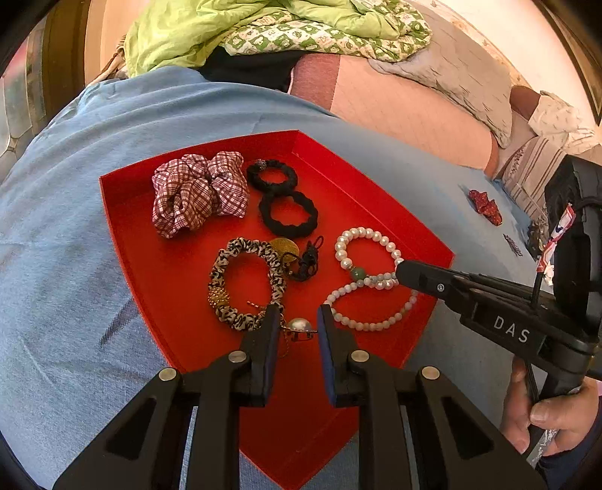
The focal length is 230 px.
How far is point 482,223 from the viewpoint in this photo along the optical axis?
35.1cm

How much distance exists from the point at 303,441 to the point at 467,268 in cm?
27.8

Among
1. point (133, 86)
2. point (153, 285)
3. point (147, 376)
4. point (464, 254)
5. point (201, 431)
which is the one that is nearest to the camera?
point (201, 431)

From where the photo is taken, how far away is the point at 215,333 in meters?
0.125

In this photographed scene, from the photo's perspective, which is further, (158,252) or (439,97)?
(439,97)

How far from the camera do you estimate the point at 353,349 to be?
0.275 feet

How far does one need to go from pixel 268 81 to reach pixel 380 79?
292 mm

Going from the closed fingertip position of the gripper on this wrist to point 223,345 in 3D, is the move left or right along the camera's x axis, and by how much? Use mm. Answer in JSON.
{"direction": "left", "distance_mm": 44}

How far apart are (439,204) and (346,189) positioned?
0.642 ft

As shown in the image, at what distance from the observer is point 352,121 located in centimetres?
52.3

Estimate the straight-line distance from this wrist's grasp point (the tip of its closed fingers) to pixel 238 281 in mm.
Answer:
47

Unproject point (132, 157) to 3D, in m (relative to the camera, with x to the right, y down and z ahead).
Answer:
(-0.189, -0.107, 0.196)

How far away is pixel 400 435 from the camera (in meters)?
0.042

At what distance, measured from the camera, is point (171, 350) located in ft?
0.353

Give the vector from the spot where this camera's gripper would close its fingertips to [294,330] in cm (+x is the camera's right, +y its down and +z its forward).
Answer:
(-0.3, 1.2, 0.0)

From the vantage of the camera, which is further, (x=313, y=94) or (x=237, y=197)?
(x=313, y=94)

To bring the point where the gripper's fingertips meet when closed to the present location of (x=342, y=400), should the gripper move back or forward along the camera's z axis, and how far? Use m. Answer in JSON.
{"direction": "back", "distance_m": 0.065}

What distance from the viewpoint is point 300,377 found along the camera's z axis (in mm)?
123

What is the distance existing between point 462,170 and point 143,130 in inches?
30.95

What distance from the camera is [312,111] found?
0.464 m

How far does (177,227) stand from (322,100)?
0.519 metres

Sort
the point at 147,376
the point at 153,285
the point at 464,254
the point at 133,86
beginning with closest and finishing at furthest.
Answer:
the point at 147,376 → the point at 153,285 → the point at 464,254 → the point at 133,86

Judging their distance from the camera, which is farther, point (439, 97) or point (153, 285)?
point (439, 97)

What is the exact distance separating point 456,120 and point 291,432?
0.837 m

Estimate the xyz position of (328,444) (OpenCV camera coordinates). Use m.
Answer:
(0.014, 0.094, 0.083)

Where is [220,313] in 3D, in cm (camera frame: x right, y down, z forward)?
(-4.6, 3.5, 12.6)

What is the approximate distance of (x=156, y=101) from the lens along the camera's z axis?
0.907ft
